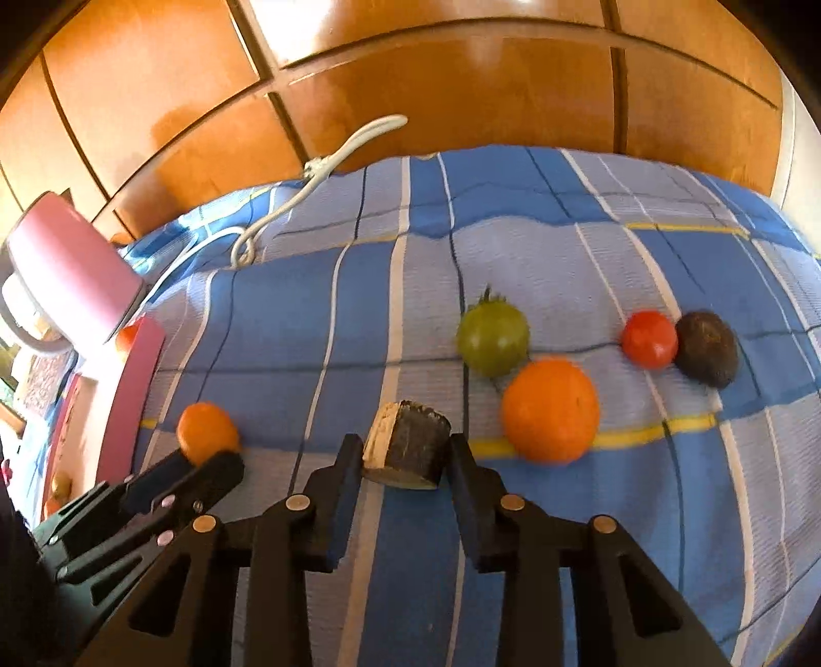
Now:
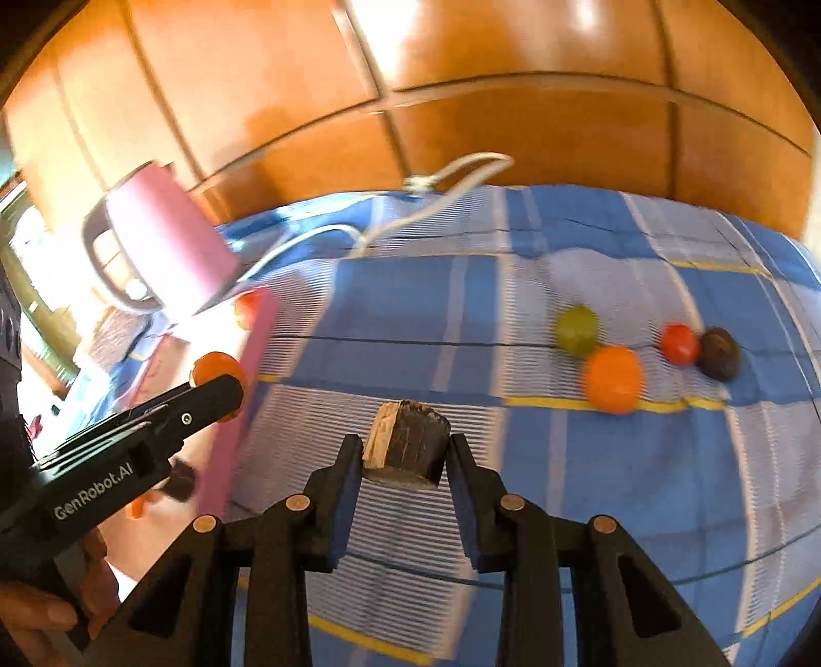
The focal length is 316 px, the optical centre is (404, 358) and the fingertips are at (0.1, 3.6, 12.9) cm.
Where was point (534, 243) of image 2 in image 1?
[445, 218]
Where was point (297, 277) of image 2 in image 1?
[182, 297]
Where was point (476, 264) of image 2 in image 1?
[369, 254]
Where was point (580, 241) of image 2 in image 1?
[507, 209]
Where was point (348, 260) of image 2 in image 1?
[225, 271]
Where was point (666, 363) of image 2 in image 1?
[631, 368]
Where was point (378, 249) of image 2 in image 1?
[265, 251]
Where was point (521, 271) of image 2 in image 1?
[425, 256]
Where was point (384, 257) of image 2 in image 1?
[266, 260]
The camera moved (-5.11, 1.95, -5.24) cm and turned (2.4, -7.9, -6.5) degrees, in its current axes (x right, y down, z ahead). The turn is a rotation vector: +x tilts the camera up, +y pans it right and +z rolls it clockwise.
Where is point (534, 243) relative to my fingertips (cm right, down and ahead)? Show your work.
Match in image 1: (445, 218)
Lens distortion: too large to triangulate
Depth by eye ≈ 27.3 cm
Right of the camera ≈ 12.7 cm
Down from the camera ≈ -11.1 cm
From the fingertips = (right, down, depth) − fingertips = (12.7, -11.1, 27.3) − (0.1, 3.6, 12.9) = (12.6, -14.7, 14.4) cm
Between the fingers? no
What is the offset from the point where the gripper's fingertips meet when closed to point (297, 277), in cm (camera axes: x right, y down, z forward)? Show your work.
Match in image 1: (182, 297)
Lens distortion: too large to triangulate
Depth by eye ≈ 33.3 cm
Right of the camera ≈ -11.9 cm
Down from the camera ≈ -9.1 cm
From the fingertips = (right, down, depth) − fingertips = (-11.9, -9.1, 33.3) − (0.1, 3.6, 12.9) = (-12.0, -12.7, 20.4) cm
Between the fingers? no
